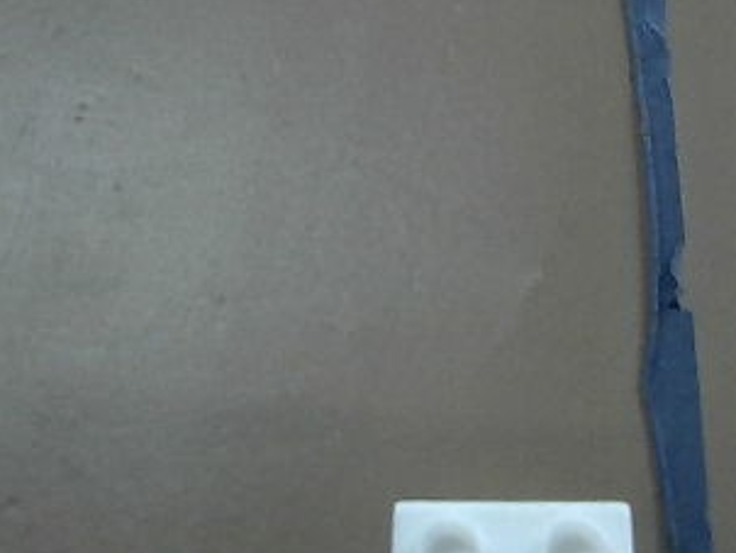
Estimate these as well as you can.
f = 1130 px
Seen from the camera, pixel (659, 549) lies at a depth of 16.8cm.
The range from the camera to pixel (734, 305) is 18.4cm.
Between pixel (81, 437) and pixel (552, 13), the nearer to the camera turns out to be pixel (81, 437).
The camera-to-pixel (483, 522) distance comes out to 14.9cm.
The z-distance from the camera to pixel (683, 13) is 21.3cm.
